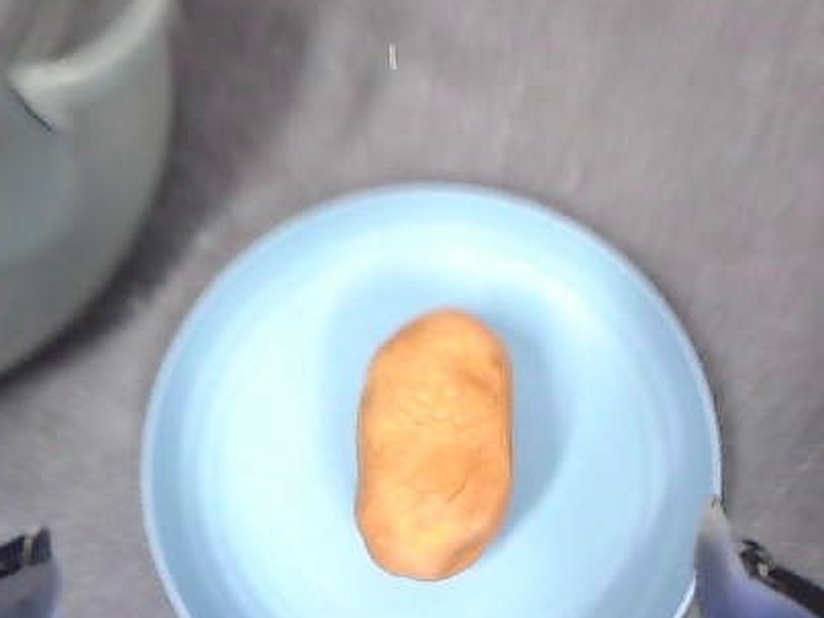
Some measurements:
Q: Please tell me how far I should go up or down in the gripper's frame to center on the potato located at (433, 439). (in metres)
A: 0.049 m down
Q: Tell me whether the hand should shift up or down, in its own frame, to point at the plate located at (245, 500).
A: down
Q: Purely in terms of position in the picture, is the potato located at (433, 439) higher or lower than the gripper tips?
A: higher
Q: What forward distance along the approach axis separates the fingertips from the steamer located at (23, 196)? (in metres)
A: 0.169 m
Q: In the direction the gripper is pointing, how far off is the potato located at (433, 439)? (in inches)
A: 5.6 in
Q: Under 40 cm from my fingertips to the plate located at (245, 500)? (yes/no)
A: yes
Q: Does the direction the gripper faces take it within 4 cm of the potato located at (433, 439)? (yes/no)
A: no
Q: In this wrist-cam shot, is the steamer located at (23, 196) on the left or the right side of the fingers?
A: left
